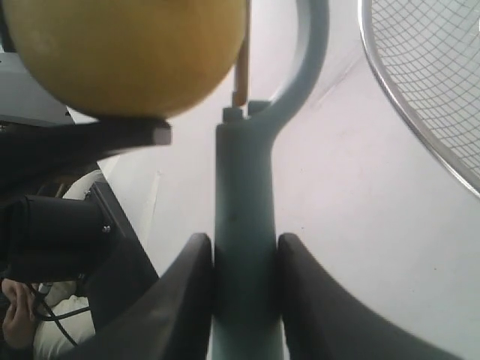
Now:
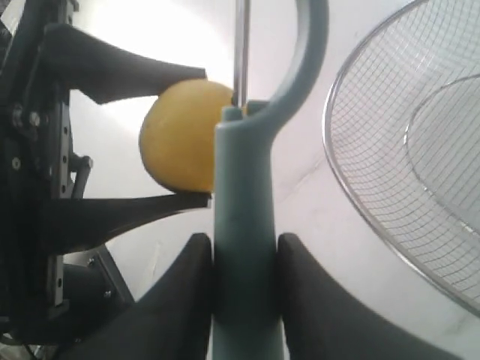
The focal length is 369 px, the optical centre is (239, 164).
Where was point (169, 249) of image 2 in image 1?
[169, 180]
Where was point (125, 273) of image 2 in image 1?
[125, 206]
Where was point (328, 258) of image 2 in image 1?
[361, 193]
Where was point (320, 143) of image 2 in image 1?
[354, 39]
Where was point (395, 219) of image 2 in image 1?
[461, 141]
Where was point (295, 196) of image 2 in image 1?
[318, 113]
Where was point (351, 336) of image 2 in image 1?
on the gripper
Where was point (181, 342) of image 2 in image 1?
on the gripper
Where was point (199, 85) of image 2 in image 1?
out of view
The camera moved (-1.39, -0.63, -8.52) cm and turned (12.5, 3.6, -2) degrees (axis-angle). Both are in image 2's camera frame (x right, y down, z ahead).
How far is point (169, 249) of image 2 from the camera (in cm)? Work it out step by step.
In image 1: (169, 180)
Lens distortion: small
Without the rotation = (169, 180) rotated by (-12.5, -3.6, 2) degrees = (140, 261)
Disparity in x = 140 - 169 = -29 px
Pixels from centre = 140 - 239 = -99 px
Depth = (focal length * move right - pixels from centre * move ahead) / disparity = (369 * (-1.39) - (-99) * (-8.52)) / (-29) = (-512.91 - 843.48) / (-29) = -1356.39 / (-29) = 46.8 cm
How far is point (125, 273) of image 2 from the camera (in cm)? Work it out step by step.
In image 1: (125, 206)
Lens distortion: small
Without the rotation = (125, 206) rotated by (-12.5, -3.6, 2) degrees = (90, 288)
Disparity in x = 90 - 125 = -35 px
Pixels from centre = 90 - 239 = -149 px
Depth = (focal length * move right - pixels from centre * move ahead) / disparity = (369 * (-1.39) - (-149) * (-8.52)) / (-35) = (-512.91 - 1269.48) / (-35) = -1782.39 / (-35) = 50.9 cm
